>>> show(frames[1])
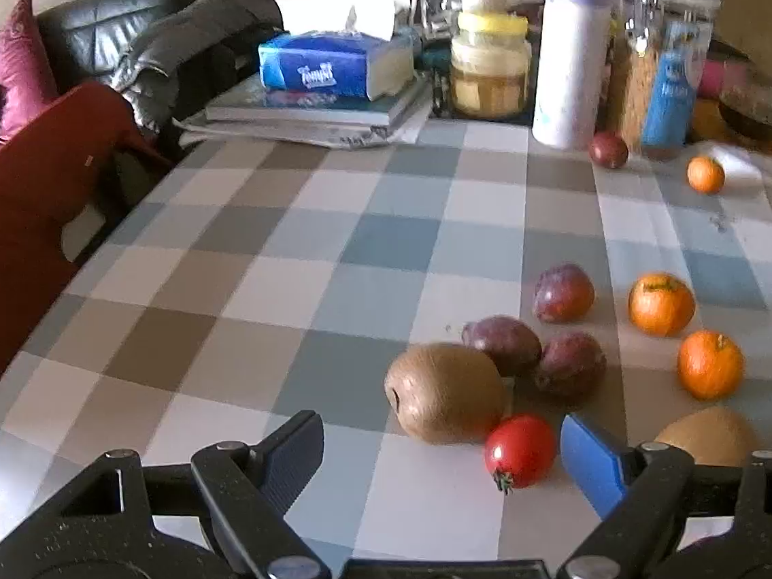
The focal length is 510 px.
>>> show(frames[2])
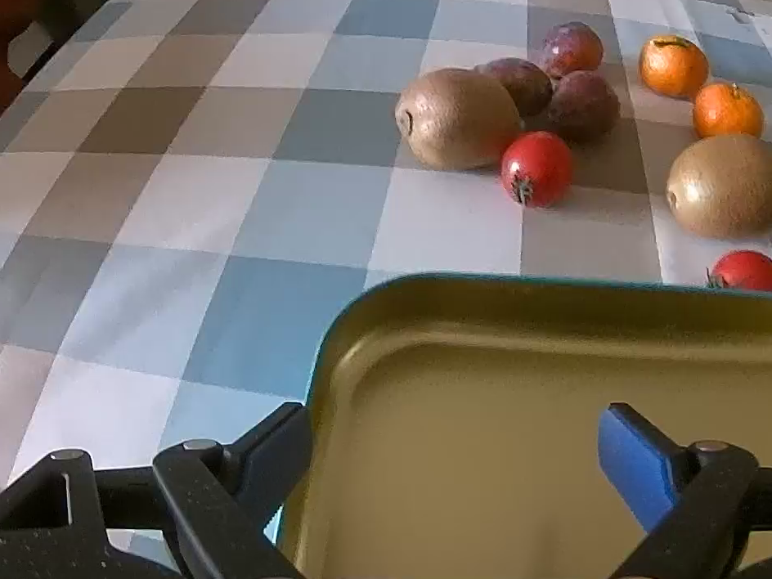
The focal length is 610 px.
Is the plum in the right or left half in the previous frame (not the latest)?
right
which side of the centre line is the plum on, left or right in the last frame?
right
